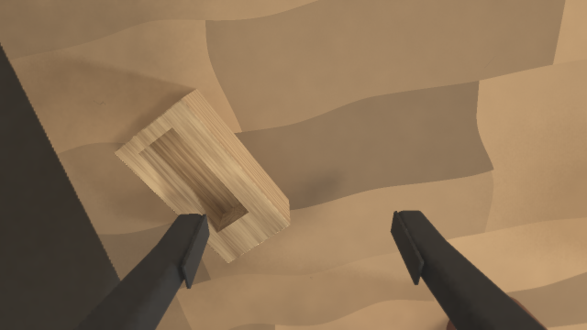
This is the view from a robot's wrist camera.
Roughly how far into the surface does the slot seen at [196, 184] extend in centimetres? 1.7 cm
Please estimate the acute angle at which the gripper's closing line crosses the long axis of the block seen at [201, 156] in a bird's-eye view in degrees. 55°
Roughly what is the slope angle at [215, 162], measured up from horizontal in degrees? 0°
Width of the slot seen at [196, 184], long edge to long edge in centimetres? 2.0 cm
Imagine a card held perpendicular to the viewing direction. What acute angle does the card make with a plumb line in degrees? 67°
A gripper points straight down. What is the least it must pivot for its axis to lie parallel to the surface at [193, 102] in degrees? 0°
